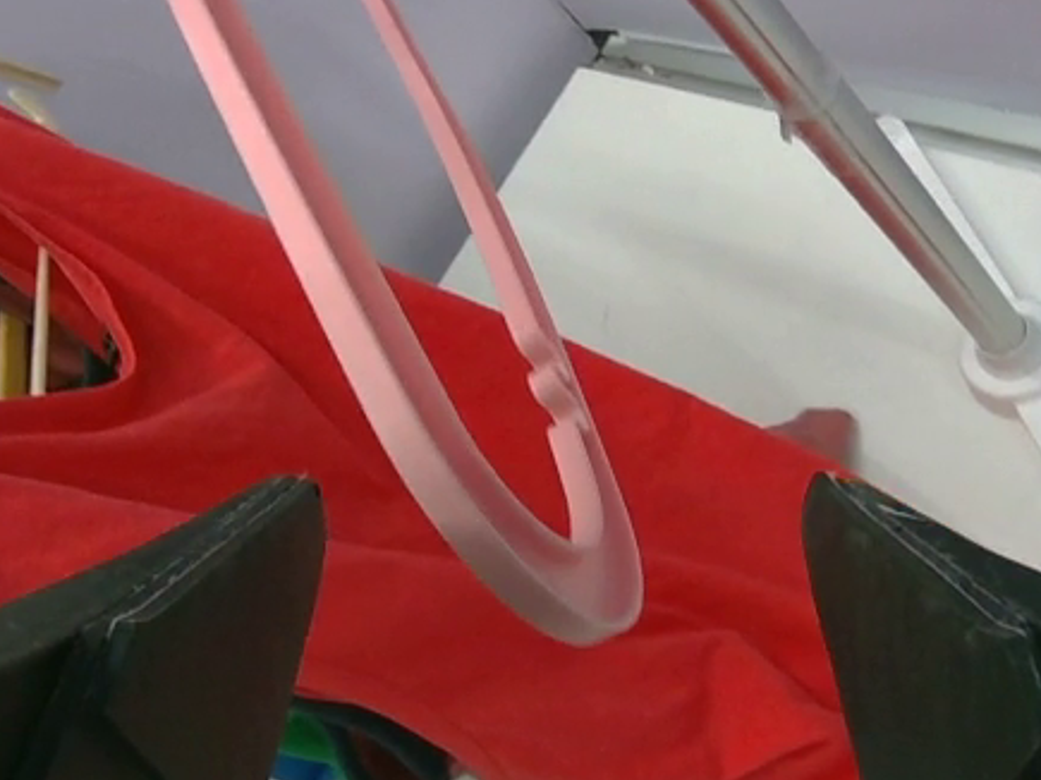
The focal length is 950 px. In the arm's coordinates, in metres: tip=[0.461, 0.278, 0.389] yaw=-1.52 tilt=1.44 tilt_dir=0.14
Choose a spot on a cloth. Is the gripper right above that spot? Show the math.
Cloth: at (685, 738)
Going straight down, the gripper lands at: (1029, 772)
Offset right in the picture ≈ -0.111 m
Offset up in the picture ≈ 0.009 m
Picture right, in the arm's axes = (cos(yaw), sin(yaw)) = (cos(-1.52), sin(-1.52)) = (0.051, -0.999)
Picture up, in the arm's axes = (-sin(yaw), cos(yaw)) = (0.999, 0.051)
Move = offset right * picture right + offset up * picture up = -0.111 * (0.051, -0.999) + 0.009 * (0.999, 0.051) = (0.003, 0.111) m
Goal = tip + move = (0.461, 0.278) + (0.003, 0.111) = (0.464, 0.389) m
Distance to move = sqrt(0.003^2 + 0.111^2) = 0.111 m
Lined up (within 0.02 m)? 0.111 >= 0.02, so no
